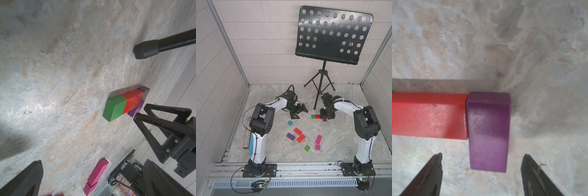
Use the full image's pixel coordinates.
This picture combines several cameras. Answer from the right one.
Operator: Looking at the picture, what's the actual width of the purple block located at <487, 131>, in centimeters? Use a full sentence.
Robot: The estimated width of the purple block located at <487, 131> is 2.9 centimeters.
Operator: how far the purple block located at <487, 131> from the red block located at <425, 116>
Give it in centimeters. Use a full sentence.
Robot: The real-world distance between the purple block located at <487, 131> and the red block located at <425, 116> is approximately 4.6 centimeters.
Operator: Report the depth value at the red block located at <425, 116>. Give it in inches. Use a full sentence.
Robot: The range from the camera to the red block located at <425, 116> is 3.8 inches.
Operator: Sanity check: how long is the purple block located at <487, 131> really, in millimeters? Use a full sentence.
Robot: The longest visible dimension of the purple block located at <487, 131> is 60 millimeters.
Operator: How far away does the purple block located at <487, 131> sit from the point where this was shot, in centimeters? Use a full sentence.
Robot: The purple block located at <487, 131> has a depth from the camera of 9.3 centimeters.
